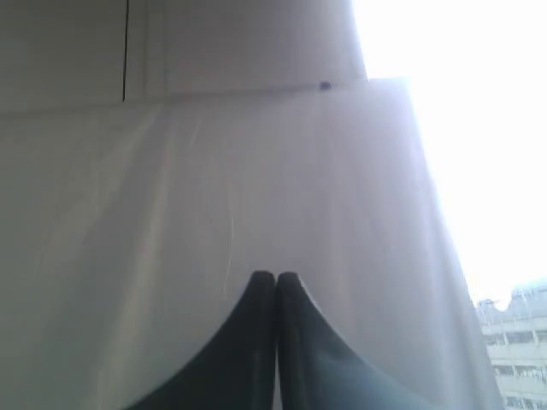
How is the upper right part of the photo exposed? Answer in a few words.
Overexposed, washed out to white

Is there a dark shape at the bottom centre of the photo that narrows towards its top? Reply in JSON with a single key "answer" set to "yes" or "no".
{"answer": "yes"}

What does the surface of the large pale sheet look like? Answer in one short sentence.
It is plain with soft, faint vertical folds.

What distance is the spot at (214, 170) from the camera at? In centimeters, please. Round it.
71

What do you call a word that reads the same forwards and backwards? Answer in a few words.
A palindrome

